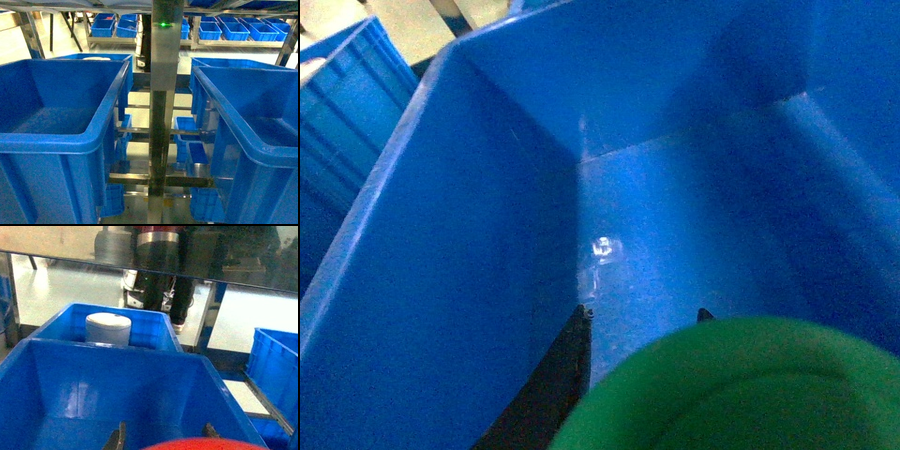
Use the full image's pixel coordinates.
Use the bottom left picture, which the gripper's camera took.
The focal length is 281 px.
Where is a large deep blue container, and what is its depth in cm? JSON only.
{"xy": [83, 380], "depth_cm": 56.1}
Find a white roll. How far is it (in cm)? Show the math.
Location: (108, 330)
Edge pixels: (85, 326), (129, 330)
Size in the image = sqrt((129 - 85)**2 + (330 - 326)**2) = 44 px
Actual size ~ 13.6 cm
Depth = focal length * actual size / size in the image = 281 * 13.6 / 44 = 86.9 cm
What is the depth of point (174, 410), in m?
0.60
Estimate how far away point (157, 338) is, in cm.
97.9
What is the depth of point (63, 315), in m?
0.81
